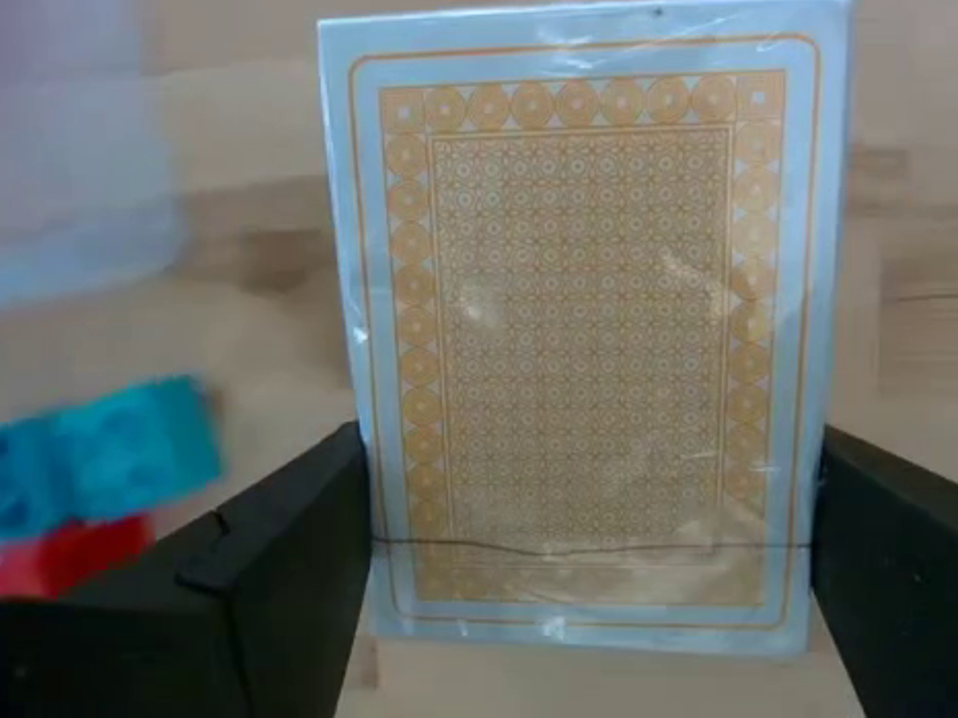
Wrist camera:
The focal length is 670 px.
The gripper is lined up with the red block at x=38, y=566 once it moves 6 in left and 2 in down.
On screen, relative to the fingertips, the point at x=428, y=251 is higher.
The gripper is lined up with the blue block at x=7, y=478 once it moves 6 in left and 2 in down.
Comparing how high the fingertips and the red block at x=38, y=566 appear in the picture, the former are higher.
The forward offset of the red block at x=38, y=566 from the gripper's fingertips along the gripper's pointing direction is 2 in.
